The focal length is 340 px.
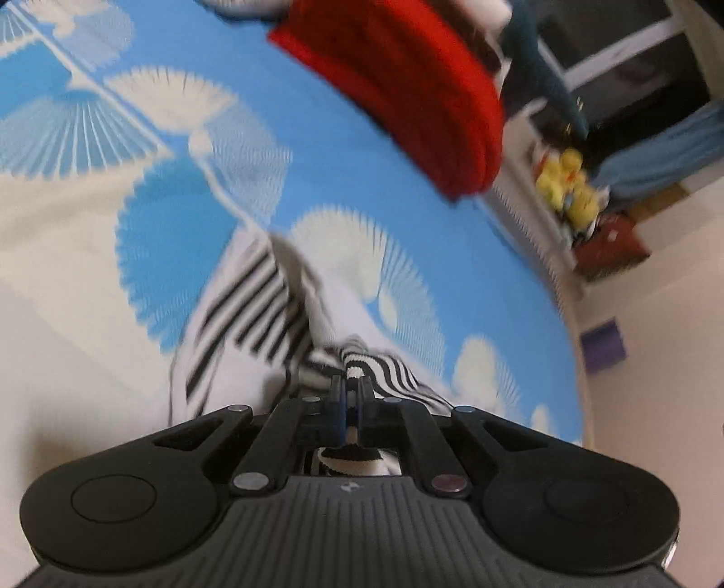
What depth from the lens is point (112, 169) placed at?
0.240 metres

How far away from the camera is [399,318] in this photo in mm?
458

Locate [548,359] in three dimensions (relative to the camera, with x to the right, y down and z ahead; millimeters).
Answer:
(593, 172, 909)

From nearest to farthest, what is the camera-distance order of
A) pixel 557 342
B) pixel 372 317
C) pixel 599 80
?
pixel 372 317 → pixel 557 342 → pixel 599 80

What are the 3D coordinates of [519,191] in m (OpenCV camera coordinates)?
(0.641, -0.441, 1.160)

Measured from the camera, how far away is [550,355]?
37.14 inches

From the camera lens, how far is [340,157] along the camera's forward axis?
0.507 metres

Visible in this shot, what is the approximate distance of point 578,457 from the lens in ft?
0.197

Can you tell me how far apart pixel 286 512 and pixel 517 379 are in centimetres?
75.0

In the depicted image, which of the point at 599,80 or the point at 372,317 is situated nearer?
the point at 372,317

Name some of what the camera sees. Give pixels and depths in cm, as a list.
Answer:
- small black-and-white striped garment (254, 312): 29.7 cm
- folded red garment (407, 91): 57.3 cm
- red box (611, 247): 124.4 cm

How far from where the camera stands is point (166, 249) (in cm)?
26.2

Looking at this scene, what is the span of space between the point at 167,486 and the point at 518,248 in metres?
1.178

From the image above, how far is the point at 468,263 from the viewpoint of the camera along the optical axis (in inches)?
27.51

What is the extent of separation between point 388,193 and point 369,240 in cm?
14.3

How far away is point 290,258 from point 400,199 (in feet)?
1.084

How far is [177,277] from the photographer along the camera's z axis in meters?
0.263

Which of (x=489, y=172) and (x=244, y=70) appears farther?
(x=489, y=172)
